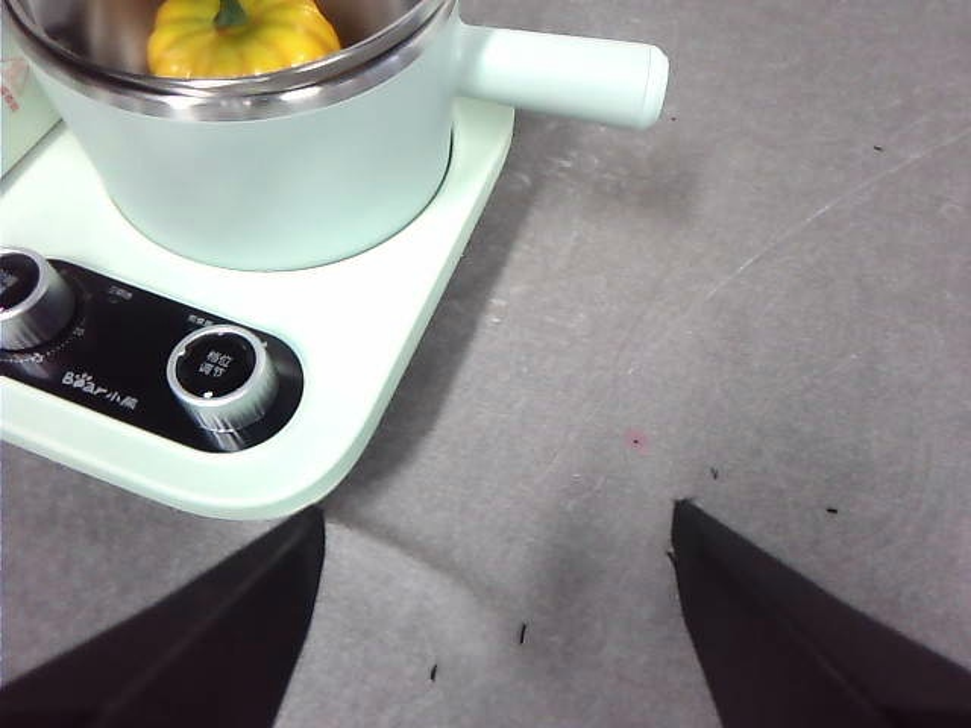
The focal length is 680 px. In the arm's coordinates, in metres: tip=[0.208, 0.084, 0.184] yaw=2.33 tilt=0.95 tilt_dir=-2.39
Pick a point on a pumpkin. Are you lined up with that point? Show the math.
Pumpkin: pixel (241, 32)
Spot straight below the gripper: (491, 678)
Error right in the image ~ -0.102 m
Error up in the image ~ 0.215 m
Image right, in the arm's axes = (cos(yaw), sin(yaw)) = (cos(2.33), sin(2.33)) = (-0.688, 0.725)
Image up, in the arm's axes = (-sin(yaw), cos(yaw)) = (-0.725, -0.688)
Move = error right * image right + error up * image up = -0.102 * (-0.688, 0.725) + 0.215 * (-0.725, -0.688) = (-0.086, -0.222) m
New position = tip + move = (0.208, 0.084) + (-0.086, -0.222) = (0.122, -0.138) m
Distance to move = sqrt((-0.086)**2 + (-0.222)**2) = 0.238 m
Lined up (within 0.02 m)? 0.238 >= 0.02, so no
